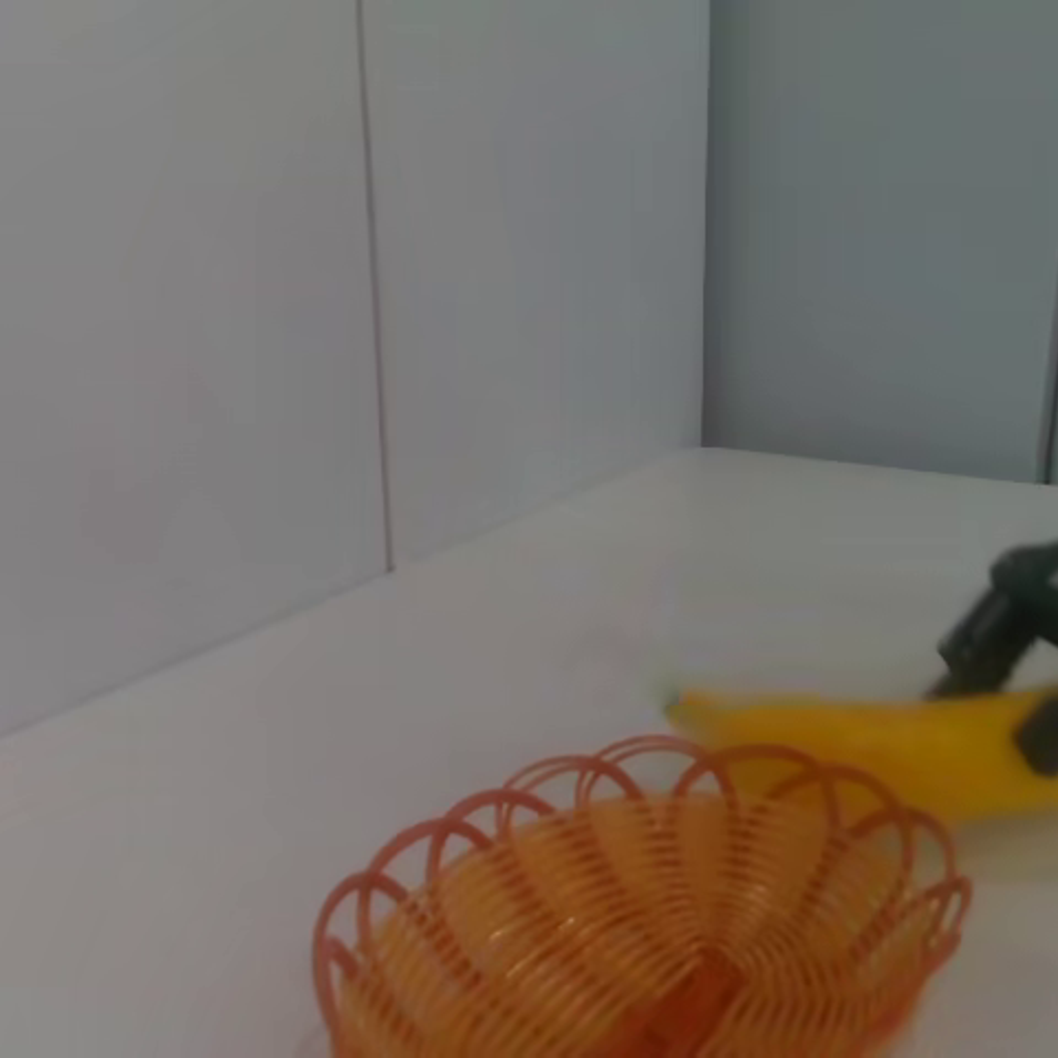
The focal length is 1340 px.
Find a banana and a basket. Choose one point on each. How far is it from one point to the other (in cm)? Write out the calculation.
Banana: at (946, 754), depth: about 42.9 cm
Basket: at (585, 913), depth: about 36.8 cm
Gap in the image plane: about 12.2 cm
Depth gap = 42.9 - 36.8 = 6.1 cm
Straight-line distance = sqrt(gap in the image plane^2 + depth gap^2) = sqrt(12.2^2 + 6.1^2) = 13.6 cm
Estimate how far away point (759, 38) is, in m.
0.931
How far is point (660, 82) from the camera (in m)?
0.876
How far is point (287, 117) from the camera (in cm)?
60.2
